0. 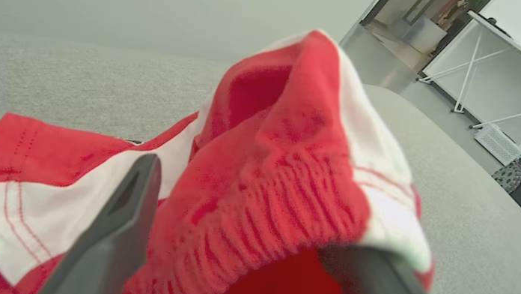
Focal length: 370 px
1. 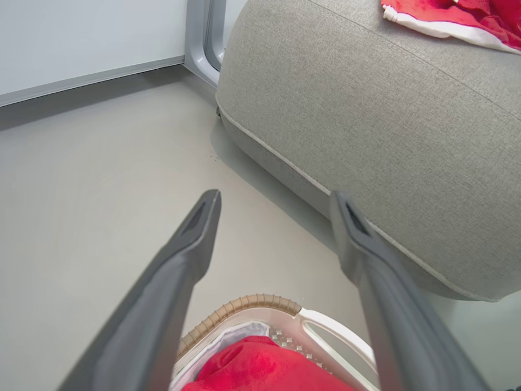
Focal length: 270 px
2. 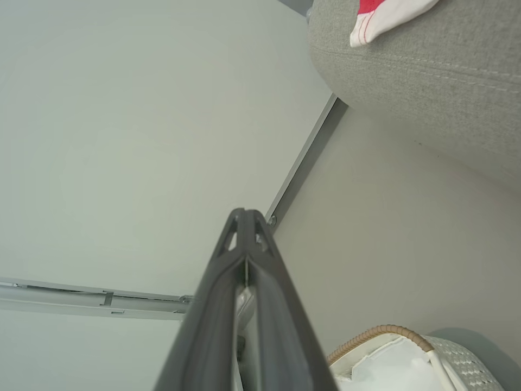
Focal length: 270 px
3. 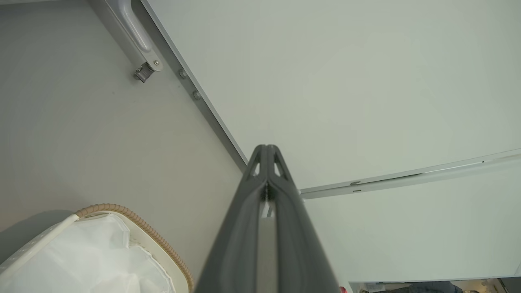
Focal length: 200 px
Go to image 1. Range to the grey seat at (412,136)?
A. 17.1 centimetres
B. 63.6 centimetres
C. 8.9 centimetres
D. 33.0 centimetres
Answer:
D.
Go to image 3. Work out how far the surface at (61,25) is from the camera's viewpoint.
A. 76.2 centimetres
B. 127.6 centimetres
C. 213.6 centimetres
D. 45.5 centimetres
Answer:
D.
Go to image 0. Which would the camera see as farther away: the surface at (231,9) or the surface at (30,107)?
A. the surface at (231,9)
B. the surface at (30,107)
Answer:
A.
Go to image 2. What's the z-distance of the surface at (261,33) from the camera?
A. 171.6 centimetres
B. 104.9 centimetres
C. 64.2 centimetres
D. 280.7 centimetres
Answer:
C.
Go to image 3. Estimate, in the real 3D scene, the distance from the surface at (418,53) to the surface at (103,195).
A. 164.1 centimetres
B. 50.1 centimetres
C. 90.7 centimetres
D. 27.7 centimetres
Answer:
C.
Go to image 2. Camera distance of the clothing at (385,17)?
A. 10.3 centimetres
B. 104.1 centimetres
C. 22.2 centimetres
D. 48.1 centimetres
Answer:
C.
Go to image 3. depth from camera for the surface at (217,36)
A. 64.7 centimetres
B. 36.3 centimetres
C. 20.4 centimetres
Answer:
A.
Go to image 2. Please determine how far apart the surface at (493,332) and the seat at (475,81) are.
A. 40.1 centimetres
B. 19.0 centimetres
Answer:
A.
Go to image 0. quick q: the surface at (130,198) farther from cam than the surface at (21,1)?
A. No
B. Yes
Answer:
A.
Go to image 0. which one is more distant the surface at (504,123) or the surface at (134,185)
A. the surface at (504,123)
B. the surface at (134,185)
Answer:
A.
